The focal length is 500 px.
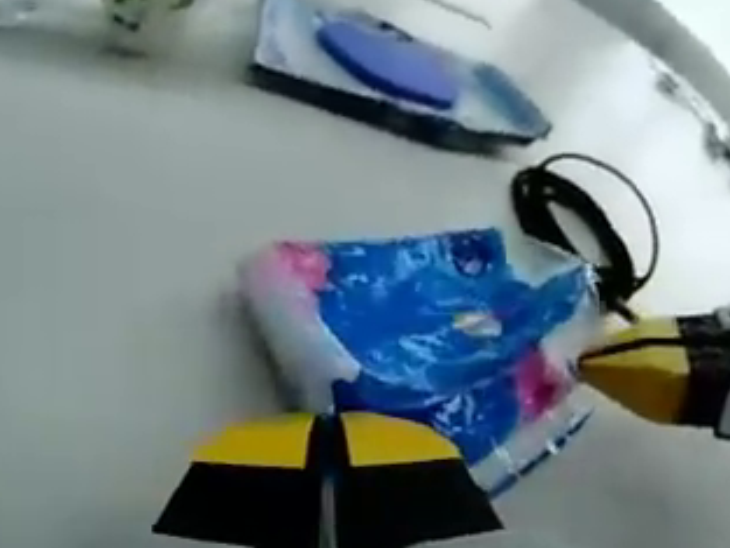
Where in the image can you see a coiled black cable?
[584, 218]

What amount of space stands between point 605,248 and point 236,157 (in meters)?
0.26

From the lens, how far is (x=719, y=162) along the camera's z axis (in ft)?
2.78

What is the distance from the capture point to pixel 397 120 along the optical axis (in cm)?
27.8

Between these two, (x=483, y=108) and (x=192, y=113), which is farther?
(x=483, y=108)

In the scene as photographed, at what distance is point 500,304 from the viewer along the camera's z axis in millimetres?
196

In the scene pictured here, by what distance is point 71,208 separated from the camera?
6.03 inches

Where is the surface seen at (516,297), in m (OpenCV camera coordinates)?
(0.063, 0.011, 0.199)

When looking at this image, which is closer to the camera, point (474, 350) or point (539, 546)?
point (539, 546)

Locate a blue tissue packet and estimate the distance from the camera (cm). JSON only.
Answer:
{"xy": [427, 334], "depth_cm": 17.5}

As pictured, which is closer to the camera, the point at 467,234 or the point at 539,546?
the point at 539,546

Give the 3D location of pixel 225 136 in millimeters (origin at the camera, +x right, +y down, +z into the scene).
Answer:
(-62, -61, 210)

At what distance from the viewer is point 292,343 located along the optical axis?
0.14 metres

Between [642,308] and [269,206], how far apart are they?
26.2 centimetres

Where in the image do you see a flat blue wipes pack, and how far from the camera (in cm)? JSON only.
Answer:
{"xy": [385, 66], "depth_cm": 29.1}

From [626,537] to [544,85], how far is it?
432mm

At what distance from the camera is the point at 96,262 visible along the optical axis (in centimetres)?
14.9

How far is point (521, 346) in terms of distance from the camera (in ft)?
0.58

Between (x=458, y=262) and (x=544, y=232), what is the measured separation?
96mm

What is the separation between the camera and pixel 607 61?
76.1cm
